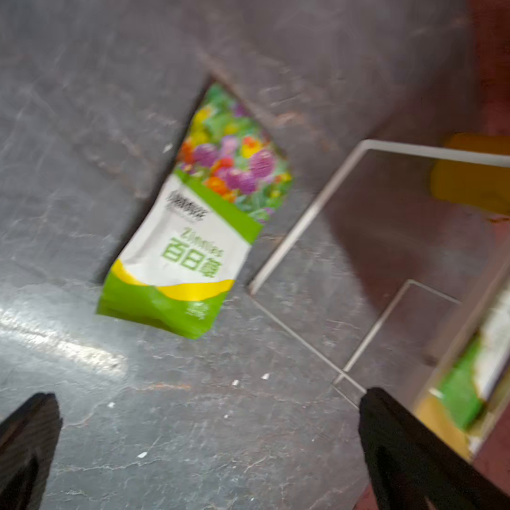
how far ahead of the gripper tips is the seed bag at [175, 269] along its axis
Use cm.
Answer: 15.3 centimetres.
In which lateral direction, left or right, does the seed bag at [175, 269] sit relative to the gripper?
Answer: Left.
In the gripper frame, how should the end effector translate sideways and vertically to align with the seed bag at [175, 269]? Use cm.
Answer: Left: 2.7 centimetres, then down: 5.7 centimetres.
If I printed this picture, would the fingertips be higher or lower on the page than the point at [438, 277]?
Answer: Lower.
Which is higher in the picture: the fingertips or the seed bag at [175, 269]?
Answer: The seed bag at [175, 269].
